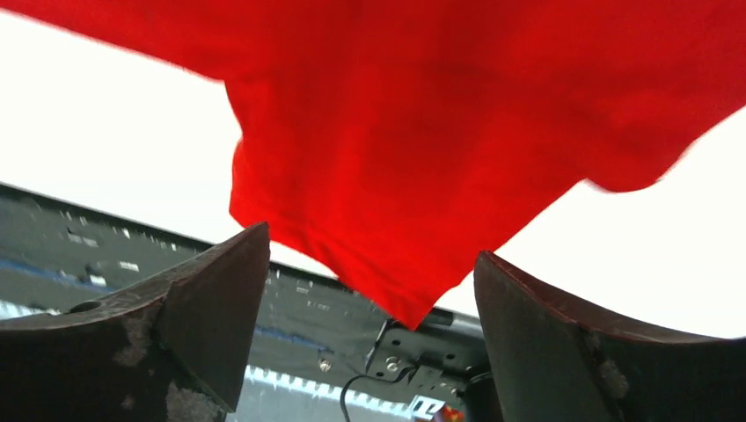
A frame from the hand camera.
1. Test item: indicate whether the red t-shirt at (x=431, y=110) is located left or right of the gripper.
right
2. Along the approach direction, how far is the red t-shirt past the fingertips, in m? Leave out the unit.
0.070
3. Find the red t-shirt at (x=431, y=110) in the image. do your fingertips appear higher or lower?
lower
